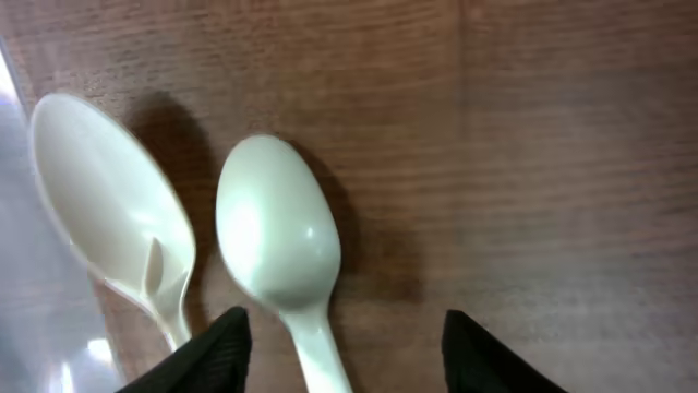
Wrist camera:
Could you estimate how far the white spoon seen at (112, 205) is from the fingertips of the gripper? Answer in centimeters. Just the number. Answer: 7.1
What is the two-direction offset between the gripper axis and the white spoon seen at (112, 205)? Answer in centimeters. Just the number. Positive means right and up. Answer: -6.4, 2.8
